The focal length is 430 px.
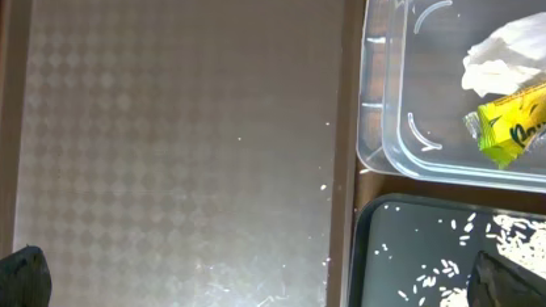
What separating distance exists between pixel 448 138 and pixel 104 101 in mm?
264

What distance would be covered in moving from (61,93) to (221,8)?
15.7 centimetres

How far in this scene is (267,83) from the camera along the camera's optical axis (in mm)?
316

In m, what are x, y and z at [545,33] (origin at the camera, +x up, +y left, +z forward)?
(0.073, -0.164, 0.259)

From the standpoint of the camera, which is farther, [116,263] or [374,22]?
[116,263]

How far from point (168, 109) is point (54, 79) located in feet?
0.369

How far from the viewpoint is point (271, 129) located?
31.5 centimetres

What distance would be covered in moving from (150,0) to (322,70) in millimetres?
153

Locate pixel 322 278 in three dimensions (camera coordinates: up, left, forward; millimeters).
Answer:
(-88, -34, 308)

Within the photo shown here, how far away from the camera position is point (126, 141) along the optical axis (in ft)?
1.119

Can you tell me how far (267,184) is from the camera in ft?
1.038

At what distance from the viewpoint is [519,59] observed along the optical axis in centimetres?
25.5

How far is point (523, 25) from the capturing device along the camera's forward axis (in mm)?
262

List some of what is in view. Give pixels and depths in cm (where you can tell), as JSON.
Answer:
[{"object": "clear box", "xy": [389, 66]}, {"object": "black tray", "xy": [389, 277], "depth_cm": 29.9}, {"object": "napkin", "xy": [532, 28], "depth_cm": 26.1}]

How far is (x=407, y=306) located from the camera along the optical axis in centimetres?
29.6

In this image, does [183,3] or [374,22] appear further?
[183,3]

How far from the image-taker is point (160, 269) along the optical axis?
1.097 feet

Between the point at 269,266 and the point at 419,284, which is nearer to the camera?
the point at 419,284
